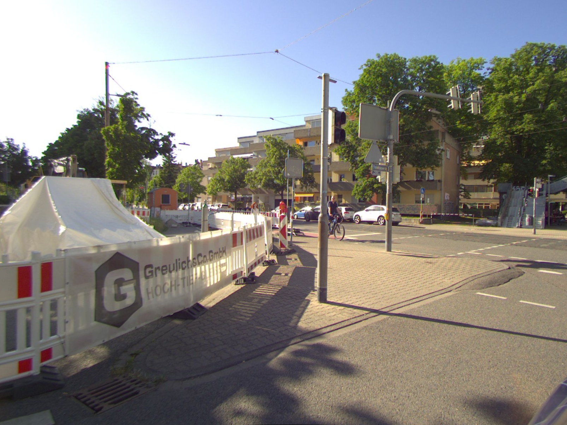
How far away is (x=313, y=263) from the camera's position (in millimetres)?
8798

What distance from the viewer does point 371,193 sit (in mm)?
37133

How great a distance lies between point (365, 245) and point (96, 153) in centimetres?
2204

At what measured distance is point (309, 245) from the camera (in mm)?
12346

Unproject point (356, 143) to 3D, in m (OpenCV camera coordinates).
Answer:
(8.51, -7.76, 40.66)

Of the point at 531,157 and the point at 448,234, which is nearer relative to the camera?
the point at 448,234

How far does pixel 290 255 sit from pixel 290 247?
72 cm

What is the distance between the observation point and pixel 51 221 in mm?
10564

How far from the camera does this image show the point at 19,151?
3781 cm

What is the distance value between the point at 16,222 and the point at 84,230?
2.13 m

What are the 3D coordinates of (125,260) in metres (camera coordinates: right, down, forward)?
(-1.73, 0.51, 3.90)

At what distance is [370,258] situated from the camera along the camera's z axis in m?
9.53

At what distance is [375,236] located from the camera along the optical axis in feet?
54.2

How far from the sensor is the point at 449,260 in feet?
30.3

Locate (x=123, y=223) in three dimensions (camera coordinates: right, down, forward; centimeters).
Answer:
(-539, 36, 1202)

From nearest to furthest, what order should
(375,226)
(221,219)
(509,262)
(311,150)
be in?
(509,262)
(221,219)
(375,226)
(311,150)

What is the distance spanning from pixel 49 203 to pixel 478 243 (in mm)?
15488

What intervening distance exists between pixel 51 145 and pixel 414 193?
44.4 meters

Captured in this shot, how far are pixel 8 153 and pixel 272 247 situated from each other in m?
39.4

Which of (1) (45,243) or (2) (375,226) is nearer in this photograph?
(1) (45,243)

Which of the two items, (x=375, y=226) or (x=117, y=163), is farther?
(x=375, y=226)

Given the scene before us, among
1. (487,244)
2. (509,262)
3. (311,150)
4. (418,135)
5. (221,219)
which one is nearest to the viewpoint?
(509,262)

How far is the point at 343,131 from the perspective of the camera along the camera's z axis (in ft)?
18.6
